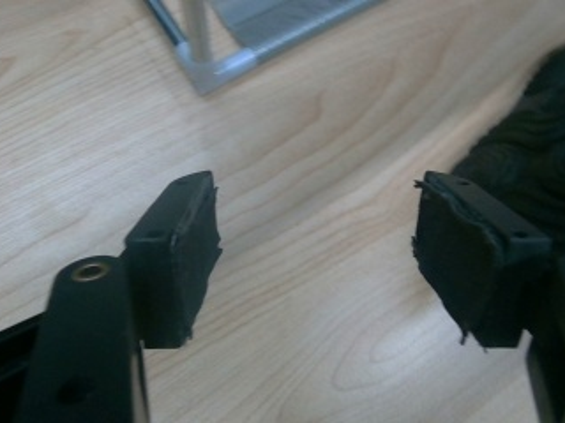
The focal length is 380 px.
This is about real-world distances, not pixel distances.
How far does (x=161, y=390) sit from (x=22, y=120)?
0.148m

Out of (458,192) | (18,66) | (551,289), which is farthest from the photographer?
(18,66)

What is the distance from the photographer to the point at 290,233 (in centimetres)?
18.9

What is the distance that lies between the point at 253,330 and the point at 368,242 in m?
0.070

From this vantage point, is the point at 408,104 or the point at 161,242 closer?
the point at 161,242

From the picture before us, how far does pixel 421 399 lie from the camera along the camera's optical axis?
0.175 metres

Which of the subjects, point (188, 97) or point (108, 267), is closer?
point (108, 267)

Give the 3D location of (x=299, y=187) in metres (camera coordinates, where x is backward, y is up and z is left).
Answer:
(-0.196, 0.012, -0.009)

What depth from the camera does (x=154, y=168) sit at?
7.57 inches

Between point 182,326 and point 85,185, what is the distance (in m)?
0.136

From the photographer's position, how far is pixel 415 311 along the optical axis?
0.607 ft

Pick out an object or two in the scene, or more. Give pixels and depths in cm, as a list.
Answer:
- table (30, 115): 19.4 cm

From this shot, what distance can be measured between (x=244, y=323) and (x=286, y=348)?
0.074 ft

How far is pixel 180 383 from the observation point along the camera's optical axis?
0.169 metres

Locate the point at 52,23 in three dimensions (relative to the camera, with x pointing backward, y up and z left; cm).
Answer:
(-20.8, 10.1, 12.4)

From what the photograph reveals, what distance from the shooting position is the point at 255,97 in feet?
0.677

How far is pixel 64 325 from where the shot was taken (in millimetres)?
61

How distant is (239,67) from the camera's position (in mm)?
202
